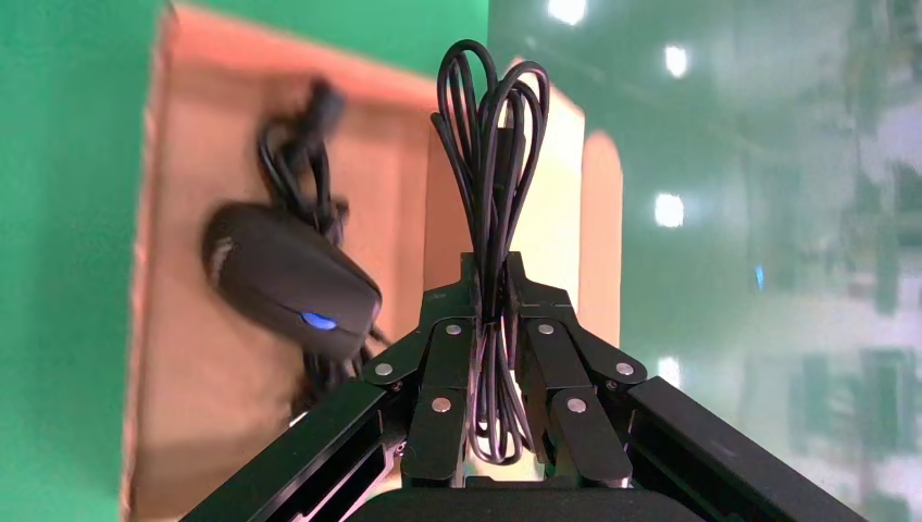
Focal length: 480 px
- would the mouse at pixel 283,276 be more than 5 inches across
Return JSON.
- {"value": false}
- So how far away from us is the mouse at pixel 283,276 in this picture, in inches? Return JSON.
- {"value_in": 9.9}
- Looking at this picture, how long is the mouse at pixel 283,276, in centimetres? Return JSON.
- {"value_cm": 10.3}
